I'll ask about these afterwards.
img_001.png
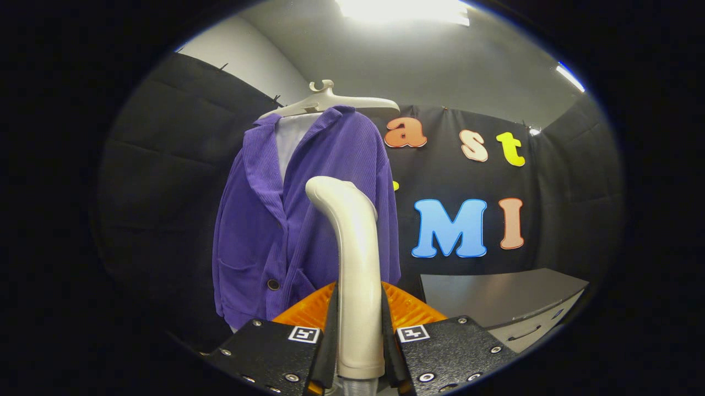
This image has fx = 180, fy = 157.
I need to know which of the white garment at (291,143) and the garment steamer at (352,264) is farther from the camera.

Measured from the camera, the farther of the white garment at (291,143) and the garment steamer at (352,264) is the white garment.

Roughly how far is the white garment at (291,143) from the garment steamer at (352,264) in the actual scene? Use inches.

In the real scene, the white garment at (291,143) and the garment steamer at (352,264) are separated by 12.5 inches, point to point.

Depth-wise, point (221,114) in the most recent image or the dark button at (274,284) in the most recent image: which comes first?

Measured from the camera, the closer of point (221,114) in the most recent image and the dark button at (274,284) in the most recent image is the dark button at (274,284) in the most recent image.

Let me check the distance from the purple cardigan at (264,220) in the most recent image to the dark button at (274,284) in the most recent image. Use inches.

Going straight from the purple cardigan at (264,220) in the most recent image to the dark button at (274,284) in the most recent image covers 4.9 inches.

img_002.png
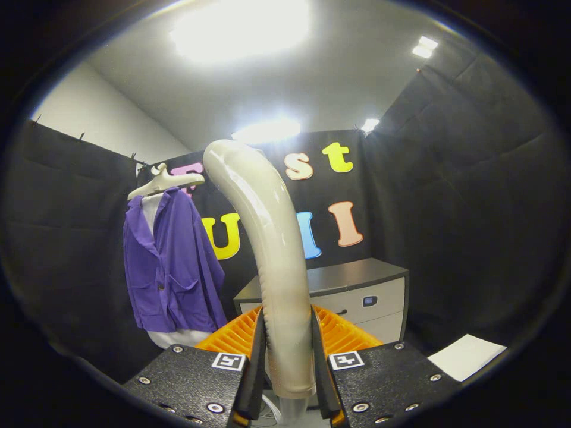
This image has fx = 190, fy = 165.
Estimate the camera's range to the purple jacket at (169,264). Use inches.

The depth of the purple jacket at (169,264) is 20.5 inches.

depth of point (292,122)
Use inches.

From where the picture was taken, point (292,122) is about 116.1 inches away.

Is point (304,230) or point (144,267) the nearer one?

Between point (304,230) and point (144,267), the one more in the foreground is point (144,267).

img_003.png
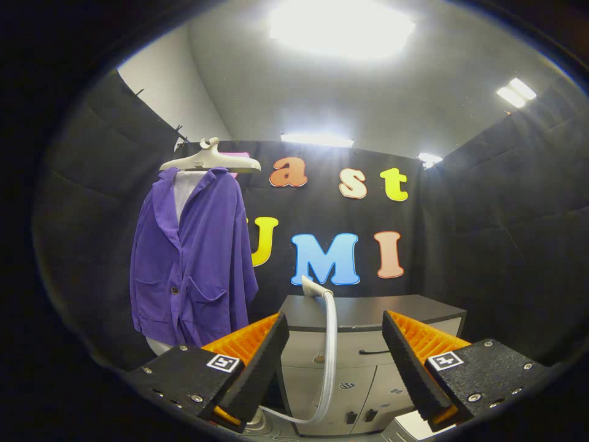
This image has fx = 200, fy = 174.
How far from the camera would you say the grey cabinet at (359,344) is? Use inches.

The scene depth at the grey cabinet at (359,344) is 14.5 inches.

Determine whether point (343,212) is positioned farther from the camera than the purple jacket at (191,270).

yes

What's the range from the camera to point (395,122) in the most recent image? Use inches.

Measured from the camera, point (395,122) in the most recent image is 88.9 inches away.

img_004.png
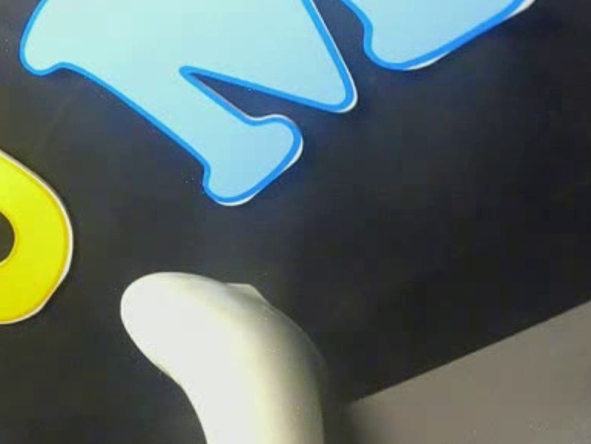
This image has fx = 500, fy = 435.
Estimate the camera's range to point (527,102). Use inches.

The distance from the camera to point (527,102) is 14.9 inches.

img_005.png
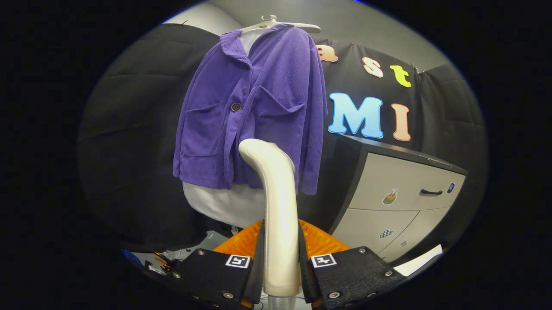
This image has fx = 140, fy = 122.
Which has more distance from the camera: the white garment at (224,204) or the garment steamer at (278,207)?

Between the garment steamer at (278,207) and the white garment at (224,204), the more distant from the lens is the white garment.

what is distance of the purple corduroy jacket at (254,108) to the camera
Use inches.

From the lens, the purple corduroy jacket at (254,108) is about 10.1 inches away.

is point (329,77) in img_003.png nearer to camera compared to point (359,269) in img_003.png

no

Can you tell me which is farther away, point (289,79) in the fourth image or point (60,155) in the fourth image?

Ranking point (289,79) in the fourth image and point (60,155) in the fourth image by depth, the farther comes out as point (60,155) in the fourth image.

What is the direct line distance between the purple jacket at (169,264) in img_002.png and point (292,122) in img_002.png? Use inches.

The actual distance between the purple jacket at (169,264) in img_002.png and point (292,122) in img_002.png is close to 124.2 inches.

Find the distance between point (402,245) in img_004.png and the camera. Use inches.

Measured from the camera, point (402,245) in img_004.png is 18.7 inches away.

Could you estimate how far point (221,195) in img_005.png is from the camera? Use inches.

Point (221,195) in img_005.png has a depth from the camera of 13.2 inches.

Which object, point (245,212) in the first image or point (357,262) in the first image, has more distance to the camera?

Between point (357,262) in the first image and point (245,212) in the first image, the one that lies farther from the camera is point (245,212) in the first image.

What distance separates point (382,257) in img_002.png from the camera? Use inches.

In camera coordinates, point (382,257) in img_002.png has a depth of 37.6 inches.

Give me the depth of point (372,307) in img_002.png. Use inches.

Point (372,307) in img_002.png lies at roughly 17.8 inches from the camera.

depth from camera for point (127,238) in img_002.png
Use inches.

Looking through the camera, point (127,238) in img_002.png is about 22.3 inches away.

